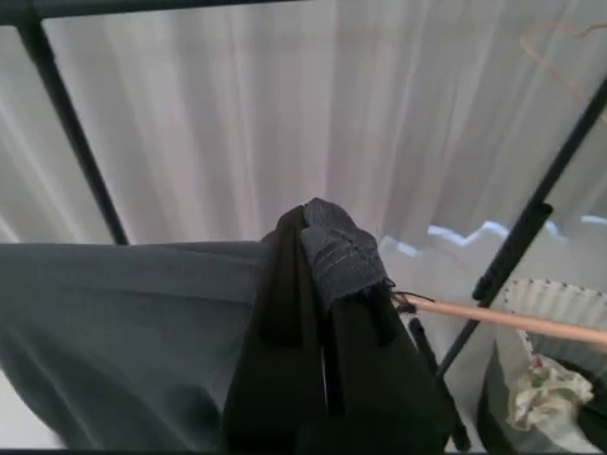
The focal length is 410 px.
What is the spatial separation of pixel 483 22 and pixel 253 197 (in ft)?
2.636

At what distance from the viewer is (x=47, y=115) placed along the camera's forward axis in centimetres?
101.9

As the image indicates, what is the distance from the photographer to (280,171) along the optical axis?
1321mm

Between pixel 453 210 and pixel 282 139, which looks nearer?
pixel 282 139

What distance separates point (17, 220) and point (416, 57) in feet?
4.187

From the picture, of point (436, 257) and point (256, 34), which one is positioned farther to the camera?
point (436, 257)

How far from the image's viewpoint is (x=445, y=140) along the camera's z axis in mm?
1274

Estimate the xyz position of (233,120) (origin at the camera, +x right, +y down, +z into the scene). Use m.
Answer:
(-0.198, -0.301, 1.148)

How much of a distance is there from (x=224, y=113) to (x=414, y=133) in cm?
56.3

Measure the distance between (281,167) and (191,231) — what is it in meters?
0.412

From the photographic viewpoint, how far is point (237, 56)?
3.316 feet

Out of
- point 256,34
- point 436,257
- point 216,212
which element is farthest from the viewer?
point 436,257

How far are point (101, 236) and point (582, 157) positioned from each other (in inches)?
65.27

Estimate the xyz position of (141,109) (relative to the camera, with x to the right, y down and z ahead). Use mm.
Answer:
(-437, -318, 1077)

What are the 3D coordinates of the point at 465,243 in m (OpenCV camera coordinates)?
(0.632, 0.062, 1.651)

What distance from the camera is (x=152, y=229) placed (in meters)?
1.392

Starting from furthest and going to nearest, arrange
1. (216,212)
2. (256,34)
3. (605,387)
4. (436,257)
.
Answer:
(436,257), (216,212), (605,387), (256,34)

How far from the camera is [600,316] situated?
0.996 metres

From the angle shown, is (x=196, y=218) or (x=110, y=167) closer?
(x=110, y=167)

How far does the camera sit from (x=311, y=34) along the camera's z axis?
100.8 cm

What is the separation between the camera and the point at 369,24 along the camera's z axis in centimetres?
101.0

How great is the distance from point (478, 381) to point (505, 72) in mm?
897

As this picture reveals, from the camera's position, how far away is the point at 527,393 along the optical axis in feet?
2.594
